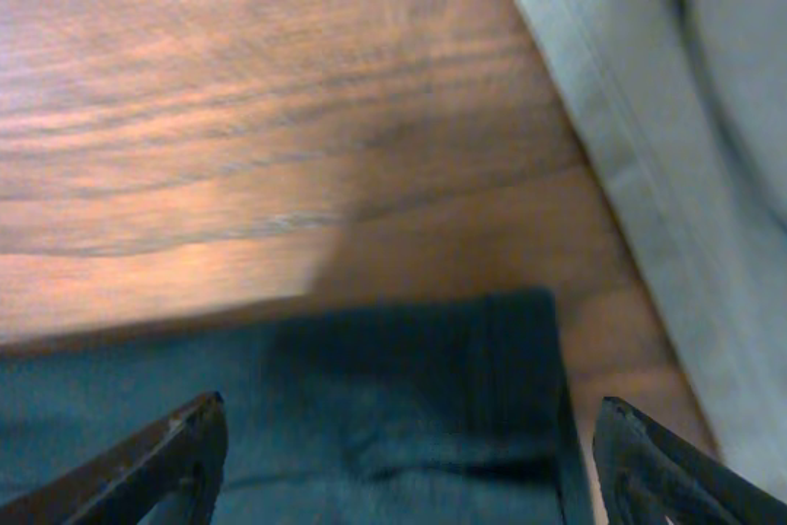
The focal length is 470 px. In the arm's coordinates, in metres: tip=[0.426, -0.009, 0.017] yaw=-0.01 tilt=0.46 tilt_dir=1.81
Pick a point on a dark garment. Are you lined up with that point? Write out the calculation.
Dark garment: at (401, 423)
Going straight down, the gripper lands at: (421, 404)
Error right in the picture ~ -0.005 m
Error up in the picture ~ -0.005 m
Picture right, in the arm's axes = (cos(yaw), sin(yaw)) = (cos(-0.01), sin(-0.01)) = (1.000, -0.010)
Picture up, in the arm's axes = (-sin(yaw), cos(yaw)) = (0.010, 1.000)
Move = error right * picture right + error up * picture up = -0.005 * (1.000, -0.010) + (-0.005) * (0.010, 1.000) = (-0.005, -0.005) m
Goal = tip + move = (0.426, -0.009) + (-0.005, -0.005) = (0.421, -0.014) m
Length of the move = sqrt((-0.005)**2 + (-0.005)**2) = 0.007 m
Lined up (within 0.02 m)? 0.007 < 0.02, so yes
